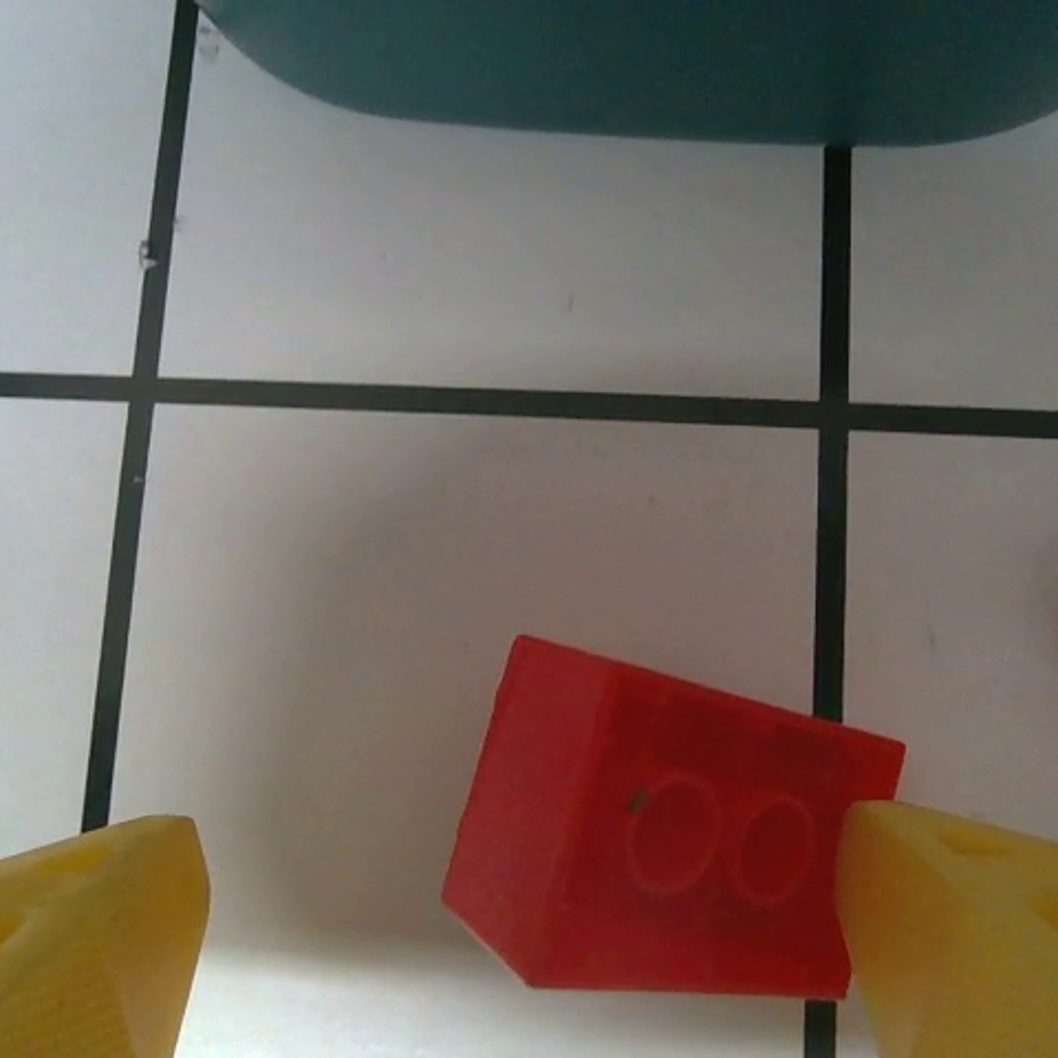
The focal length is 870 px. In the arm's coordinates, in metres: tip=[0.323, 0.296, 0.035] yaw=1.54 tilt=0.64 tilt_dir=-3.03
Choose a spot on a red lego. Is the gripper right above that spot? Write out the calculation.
Red lego: pixel (675, 849)
Where the gripper would land: (516, 859)
Gap right in the image ≈ 0.017 m
Gap up in the image ≈ 0.002 m
Image right, in the arm's axes = (cos(yaw), sin(yaw)) = (cos(1.54), sin(1.54)) = (0.031, 1.000)
Image up, in the arm's axes = (-sin(yaw), cos(yaw)) = (-1.000, 0.031)
Move = gap right × image right + gap up × image up = 0.017 × (0.031, 1.000) + 0.002 × (-1.000, 0.031) = (-0.001, 0.017) m
Goal = tip + move = (0.323, 0.296) + (-0.001, 0.017) = (0.322, 0.313) m
Distance to move = √((-0.001)² + 0.017²) = 0.017 m
Lined up (within 0.02 m)? 0.017 < 0.02, so yes
